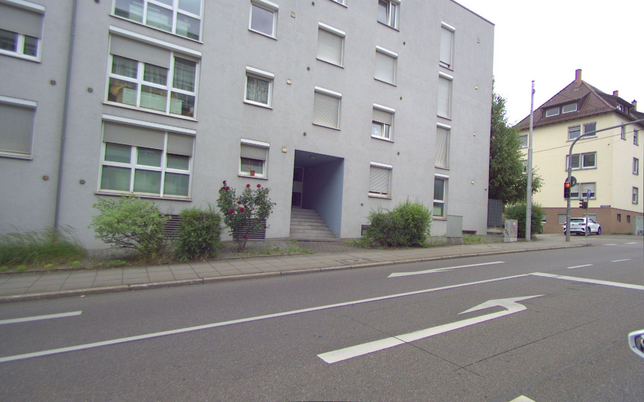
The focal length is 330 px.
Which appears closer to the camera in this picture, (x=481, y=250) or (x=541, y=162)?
(x=481, y=250)

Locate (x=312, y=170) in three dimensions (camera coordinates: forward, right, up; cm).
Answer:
(1746, -66, 170)

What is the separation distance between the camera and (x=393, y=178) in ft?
54.3

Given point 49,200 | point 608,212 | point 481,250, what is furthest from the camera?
point 608,212

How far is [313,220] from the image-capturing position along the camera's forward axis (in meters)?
15.6

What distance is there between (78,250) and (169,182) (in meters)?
3.46

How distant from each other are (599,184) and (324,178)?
30.4 m

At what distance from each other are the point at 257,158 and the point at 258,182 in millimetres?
4455

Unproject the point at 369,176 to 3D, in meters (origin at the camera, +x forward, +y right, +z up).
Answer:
(15.98, 2.18, 1.25)

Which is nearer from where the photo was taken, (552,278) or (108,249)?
(552,278)

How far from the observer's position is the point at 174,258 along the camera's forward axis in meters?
9.08

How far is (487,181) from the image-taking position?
69.7 ft

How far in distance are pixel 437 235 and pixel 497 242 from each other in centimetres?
300

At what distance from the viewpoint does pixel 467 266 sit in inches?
362

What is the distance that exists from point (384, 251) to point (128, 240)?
28.0 feet

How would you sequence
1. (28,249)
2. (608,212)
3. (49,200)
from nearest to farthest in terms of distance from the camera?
(28,249) < (49,200) < (608,212)

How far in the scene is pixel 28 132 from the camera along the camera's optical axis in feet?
31.4

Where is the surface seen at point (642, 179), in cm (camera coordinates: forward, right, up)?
(3597, 3463, 249)

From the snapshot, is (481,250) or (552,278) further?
(481,250)

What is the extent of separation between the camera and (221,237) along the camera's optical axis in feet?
40.1

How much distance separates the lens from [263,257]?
32.0ft

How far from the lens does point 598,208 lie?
31.5 meters

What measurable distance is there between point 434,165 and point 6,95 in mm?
17361
